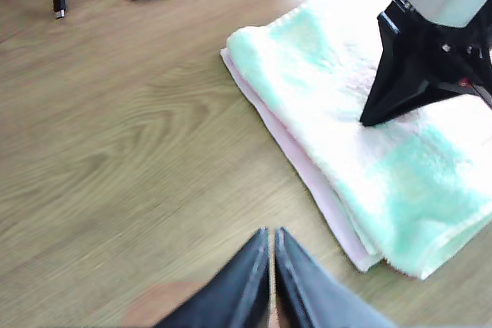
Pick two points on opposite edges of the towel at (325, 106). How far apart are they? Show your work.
Physical span ≈ 24.6 cm
Edge pixels: (253, 27), (456, 250)
Span in the image = sqrt((456 - 253)^2 + (250 - 27)^2) = 302 px
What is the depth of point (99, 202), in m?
0.327
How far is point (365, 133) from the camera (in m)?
0.364
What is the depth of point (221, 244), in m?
0.311
